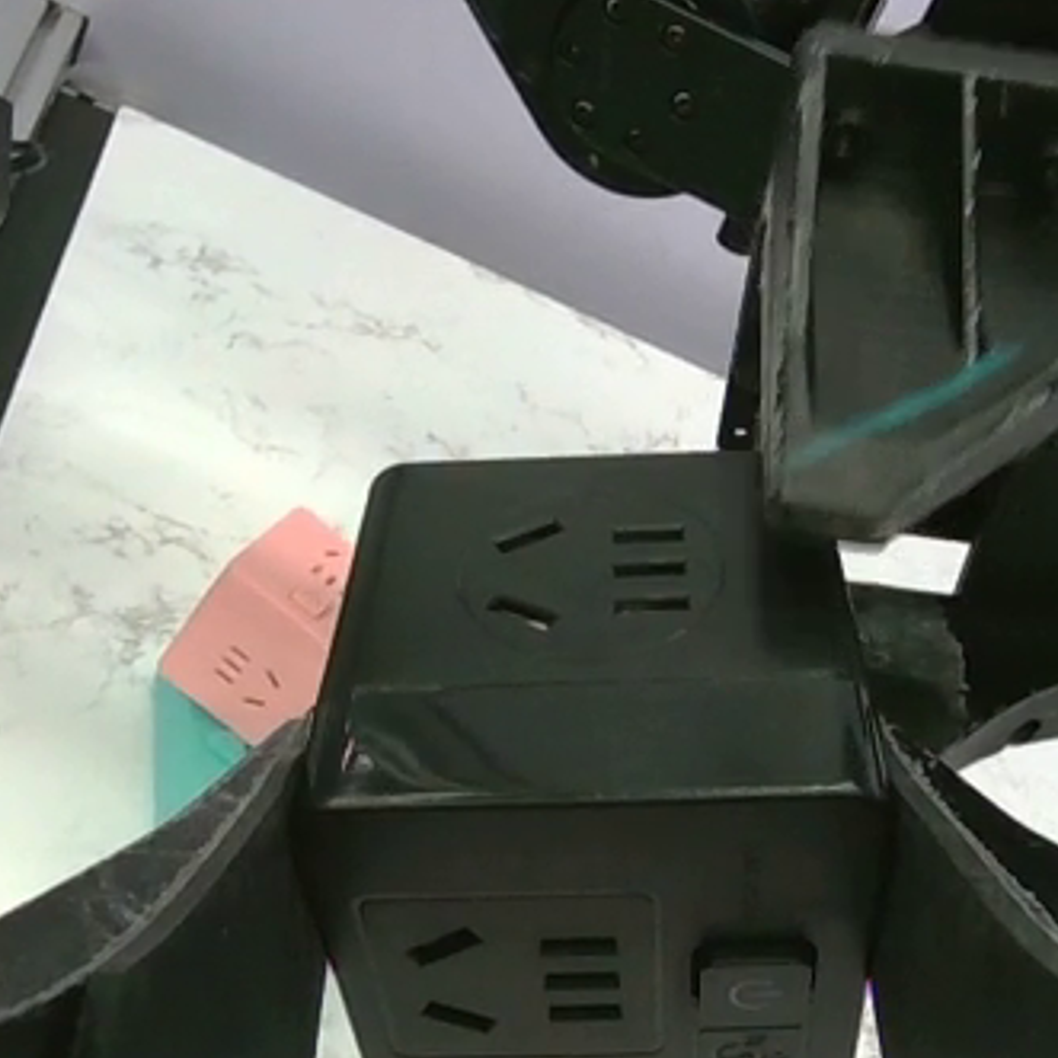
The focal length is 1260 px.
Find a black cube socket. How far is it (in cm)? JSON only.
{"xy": [599, 848], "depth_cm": 12.0}
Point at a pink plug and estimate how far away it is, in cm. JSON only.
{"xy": [250, 653], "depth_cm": 44.1}
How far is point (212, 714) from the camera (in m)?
0.460
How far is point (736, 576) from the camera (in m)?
0.139
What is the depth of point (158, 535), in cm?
53.9
